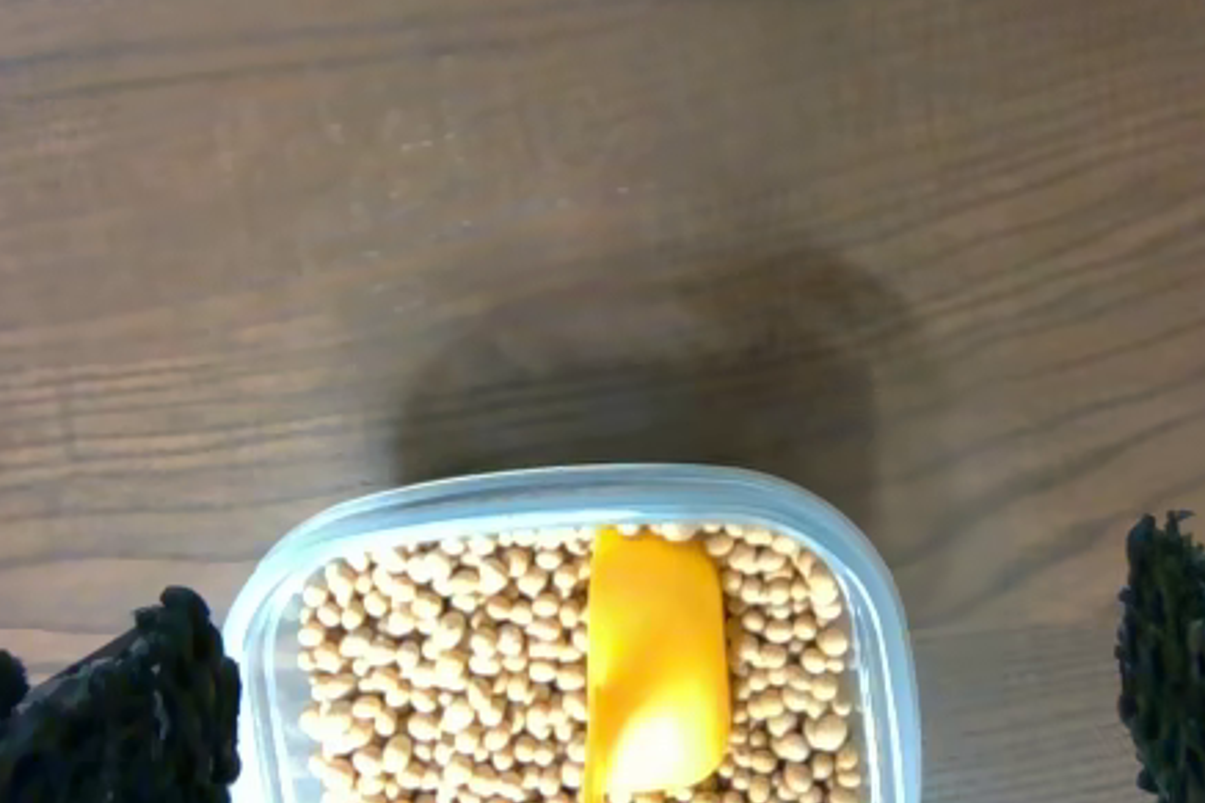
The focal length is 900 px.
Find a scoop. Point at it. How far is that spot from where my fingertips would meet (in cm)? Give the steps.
Where the fingertips would meet: pixel (640, 655), depth ≈ 9.5 cm
Scoop: pixel (660, 671), depth ≈ 20.6 cm
Forward = object depth − fingertip depth = 20.6 − 9.5 = 11.1 cm
Right of the fingertips ≈ 0.4 cm
Down from the fingertips ≈ 4.5 cm
Straight-line distance = √(forward² + right² + down²) = √(11.1² + 0.4² + 4.5²) = 12.0 cm
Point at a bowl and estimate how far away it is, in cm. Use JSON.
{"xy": [580, 495], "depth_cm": 20.7}
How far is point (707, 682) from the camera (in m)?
0.208
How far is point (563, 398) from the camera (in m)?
0.276
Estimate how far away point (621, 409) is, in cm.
27.5
